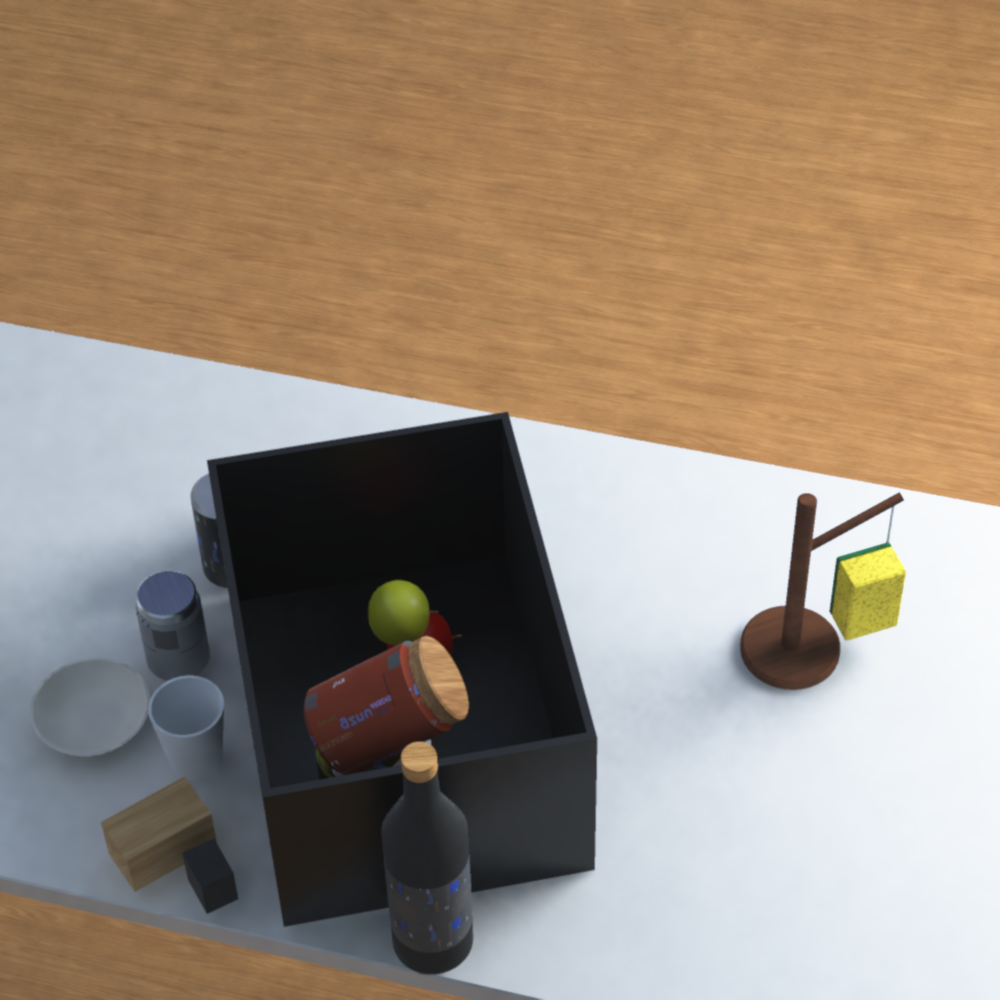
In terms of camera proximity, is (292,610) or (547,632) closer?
(547,632)

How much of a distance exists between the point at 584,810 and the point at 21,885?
55.0 centimetres

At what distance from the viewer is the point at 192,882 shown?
7.783ft

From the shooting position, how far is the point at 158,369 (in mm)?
2826

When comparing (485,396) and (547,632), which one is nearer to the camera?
(547,632)

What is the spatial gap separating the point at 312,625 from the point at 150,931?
2.792 ft

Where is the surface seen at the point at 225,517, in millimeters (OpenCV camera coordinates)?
(-274, 17, 2502)

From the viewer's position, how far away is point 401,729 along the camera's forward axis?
2239mm

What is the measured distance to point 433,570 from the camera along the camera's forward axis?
2.628 meters

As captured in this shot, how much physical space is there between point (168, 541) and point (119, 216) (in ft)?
5.212

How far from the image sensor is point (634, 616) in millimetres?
2588

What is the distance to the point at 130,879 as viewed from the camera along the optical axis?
237.4cm

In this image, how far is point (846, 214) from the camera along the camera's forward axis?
4113 mm

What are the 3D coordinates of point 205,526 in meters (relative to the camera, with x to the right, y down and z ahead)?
(-0.299, 0.027, 2.546)

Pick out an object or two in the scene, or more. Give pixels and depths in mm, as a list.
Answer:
- block (210, 876): 2340 mm
- jar (172, 625): 2474 mm

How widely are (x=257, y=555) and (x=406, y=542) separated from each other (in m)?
0.155

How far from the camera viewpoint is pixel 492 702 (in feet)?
8.259
